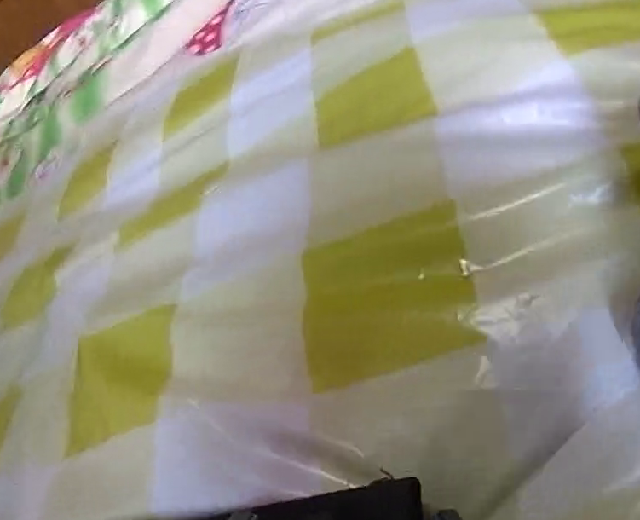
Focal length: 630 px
Which is the more faraway one, pixel 486,407 or pixel 600,153?
1: pixel 600,153
2: pixel 486,407
=> 1: pixel 600,153
How far away from the viewer does pixel 296,124 sit?
1: 29.5 centimeters
2: 44.2 centimeters
=> 1: 29.5 centimeters
depth from camera for pixel 203,372
1: 9.5 centimeters
2: 6.4 centimeters
3: 20.9 centimeters
4: 14.1 centimeters
=> 3: 20.9 centimeters
